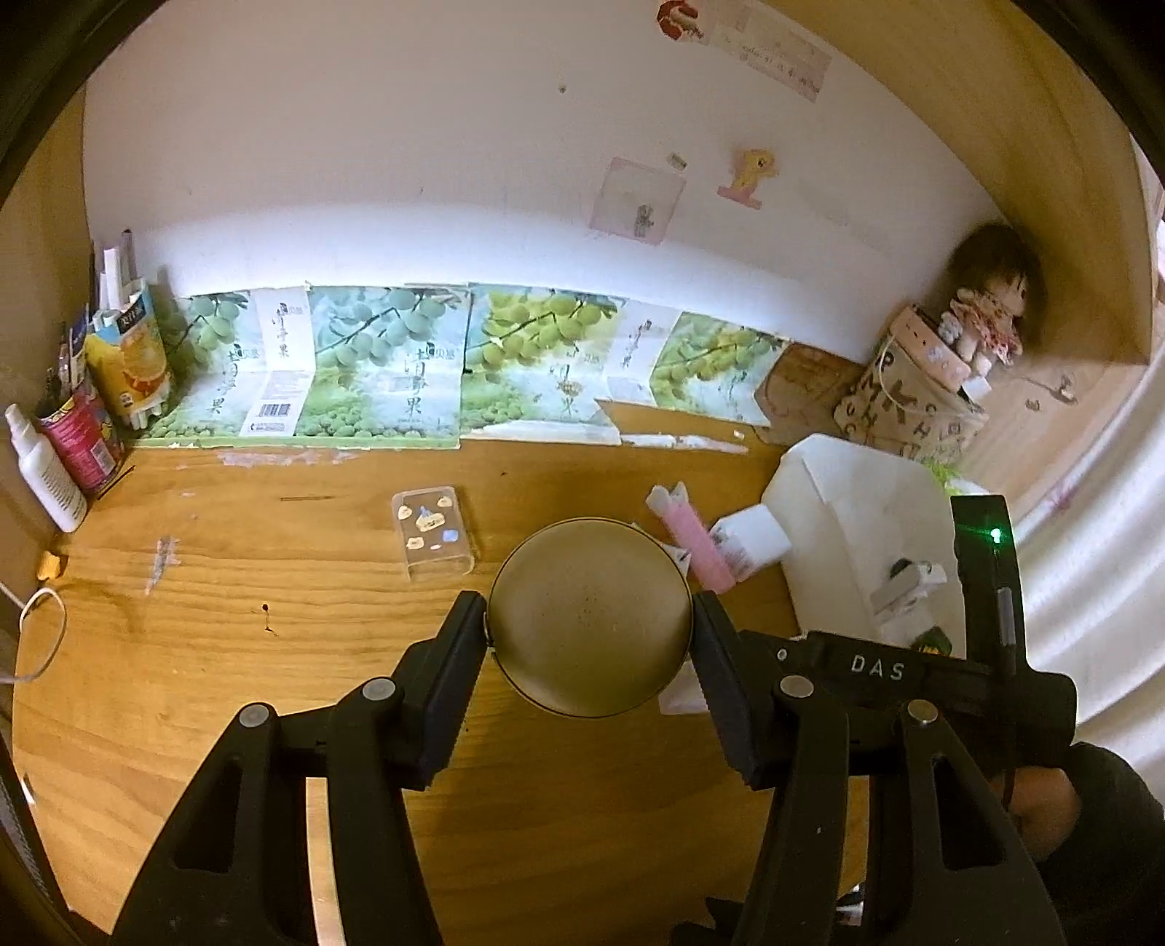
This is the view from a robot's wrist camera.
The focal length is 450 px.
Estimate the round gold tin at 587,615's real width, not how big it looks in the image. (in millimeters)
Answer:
About 51 millimeters
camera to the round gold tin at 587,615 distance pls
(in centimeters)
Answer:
About 10.5 centimeters
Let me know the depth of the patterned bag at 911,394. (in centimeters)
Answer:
About 45.0 centimeters
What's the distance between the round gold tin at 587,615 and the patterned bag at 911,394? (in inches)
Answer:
About 22.1 inches
